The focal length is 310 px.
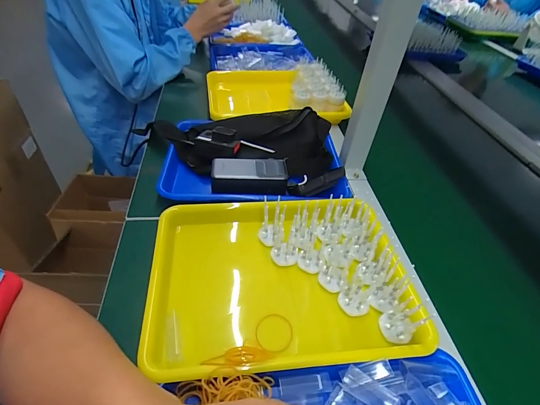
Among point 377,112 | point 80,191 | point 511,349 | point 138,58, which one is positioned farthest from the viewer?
point 511,349

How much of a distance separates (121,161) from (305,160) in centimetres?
72.2

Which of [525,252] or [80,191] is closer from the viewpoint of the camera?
[80,191]

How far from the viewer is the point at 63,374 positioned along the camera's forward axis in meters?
0.254

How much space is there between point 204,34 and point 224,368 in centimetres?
90.7

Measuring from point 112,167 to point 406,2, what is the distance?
37.98 inches

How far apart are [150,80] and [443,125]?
3.901ft

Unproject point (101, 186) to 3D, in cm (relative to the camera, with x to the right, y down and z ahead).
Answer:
(-55.3, -5.3, 100.5)

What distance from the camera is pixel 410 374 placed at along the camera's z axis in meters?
0.337

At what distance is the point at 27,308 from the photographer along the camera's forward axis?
12.13 inches

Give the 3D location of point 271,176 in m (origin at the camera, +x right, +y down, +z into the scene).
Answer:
(0.002, -0.043, 0.525)

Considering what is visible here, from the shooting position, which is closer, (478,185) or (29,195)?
(29,195)

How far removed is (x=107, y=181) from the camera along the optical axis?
0.993 meters

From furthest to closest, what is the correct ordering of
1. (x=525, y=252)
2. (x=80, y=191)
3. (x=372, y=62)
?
1. (x=525, y=252)
2. (x=80, y=191)
3. (x=372, y=62)

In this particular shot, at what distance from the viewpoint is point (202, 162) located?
589 mm

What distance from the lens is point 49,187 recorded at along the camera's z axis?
1061mm

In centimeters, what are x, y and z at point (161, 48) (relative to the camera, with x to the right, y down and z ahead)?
(-30.0, -42.5, 85.2)

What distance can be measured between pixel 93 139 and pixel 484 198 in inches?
59.98

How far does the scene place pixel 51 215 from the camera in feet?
2.776

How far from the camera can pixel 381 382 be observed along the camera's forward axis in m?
0.331

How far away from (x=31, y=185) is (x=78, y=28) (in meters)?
0.542

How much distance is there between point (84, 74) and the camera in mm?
883

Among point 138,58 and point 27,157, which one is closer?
point 138,58
